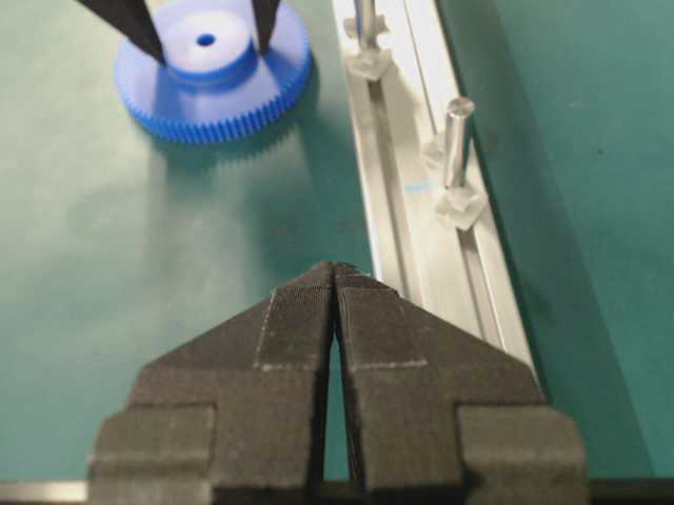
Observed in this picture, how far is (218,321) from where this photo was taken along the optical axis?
1.112 feet

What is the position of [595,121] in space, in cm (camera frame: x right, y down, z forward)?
(14.6, -7.9, 38.1)

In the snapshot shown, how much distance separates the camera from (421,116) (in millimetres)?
368

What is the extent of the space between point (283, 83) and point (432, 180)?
116 millimetres

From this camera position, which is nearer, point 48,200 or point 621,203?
point 621,203

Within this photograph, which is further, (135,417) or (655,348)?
(655,348)

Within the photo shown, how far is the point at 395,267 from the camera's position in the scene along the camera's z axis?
32.5cm

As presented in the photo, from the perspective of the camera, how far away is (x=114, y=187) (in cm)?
39.1

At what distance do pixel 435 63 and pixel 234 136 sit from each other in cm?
12.2

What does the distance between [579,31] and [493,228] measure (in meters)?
0.172

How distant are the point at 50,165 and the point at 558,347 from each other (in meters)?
0.301

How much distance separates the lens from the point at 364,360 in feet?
0.328

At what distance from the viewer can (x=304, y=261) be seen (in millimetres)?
352

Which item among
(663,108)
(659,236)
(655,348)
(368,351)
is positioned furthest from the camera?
(663,108)

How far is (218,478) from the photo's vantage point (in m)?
0.077

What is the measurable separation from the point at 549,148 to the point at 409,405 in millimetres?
320

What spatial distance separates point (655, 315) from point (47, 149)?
34.7 centimetres

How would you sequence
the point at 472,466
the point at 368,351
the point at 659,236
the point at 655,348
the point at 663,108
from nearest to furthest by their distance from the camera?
the point at 472,466, the point at 368,351, the point at 655,348, the point at 659,236, the point at 663,108

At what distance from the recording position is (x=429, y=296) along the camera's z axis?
0.315 m

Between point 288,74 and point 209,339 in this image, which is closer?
point 209,339

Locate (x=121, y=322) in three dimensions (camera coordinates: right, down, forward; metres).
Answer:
(-0.106, 0.030, 0.344)

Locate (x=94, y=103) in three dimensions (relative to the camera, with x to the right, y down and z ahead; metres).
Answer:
(-0.149, -0.100, 0.428)

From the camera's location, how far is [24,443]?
0.316 m
